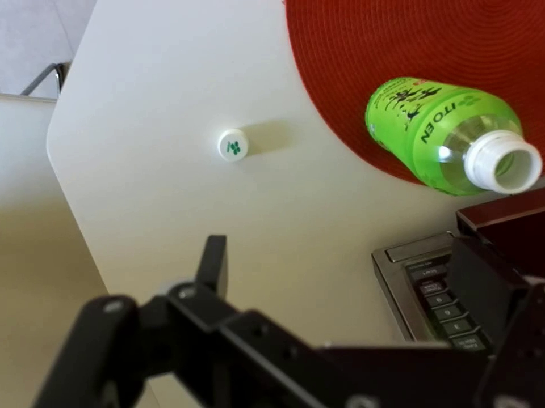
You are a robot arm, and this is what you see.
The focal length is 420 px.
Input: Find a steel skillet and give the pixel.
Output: Steel skillet not visible
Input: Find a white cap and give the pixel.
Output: x=233, y=144
